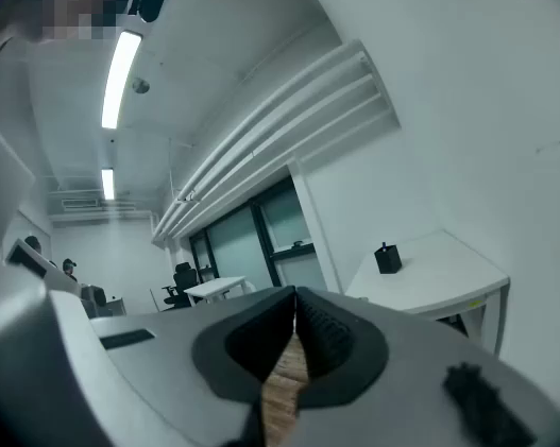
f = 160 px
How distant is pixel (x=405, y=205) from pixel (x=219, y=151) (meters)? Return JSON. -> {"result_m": 1.56}
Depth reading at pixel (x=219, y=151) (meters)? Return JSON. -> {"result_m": 1.30}
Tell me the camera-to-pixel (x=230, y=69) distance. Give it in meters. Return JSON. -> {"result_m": 1.40}
